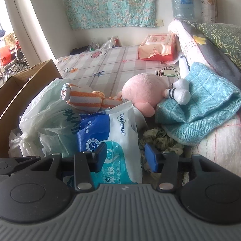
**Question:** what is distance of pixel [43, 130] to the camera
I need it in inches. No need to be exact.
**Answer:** 8 in, roughly.

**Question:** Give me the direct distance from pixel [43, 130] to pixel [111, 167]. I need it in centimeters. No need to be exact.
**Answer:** That's roughly 12 cm.

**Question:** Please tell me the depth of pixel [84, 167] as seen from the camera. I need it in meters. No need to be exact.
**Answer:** It's about 0.07 m away.

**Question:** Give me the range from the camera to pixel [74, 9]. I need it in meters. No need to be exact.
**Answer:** I'd say 1.35 m.

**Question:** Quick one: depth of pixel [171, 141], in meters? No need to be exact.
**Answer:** I'd say 0.20 m.

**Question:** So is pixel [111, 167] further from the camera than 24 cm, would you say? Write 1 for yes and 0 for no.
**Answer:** 0

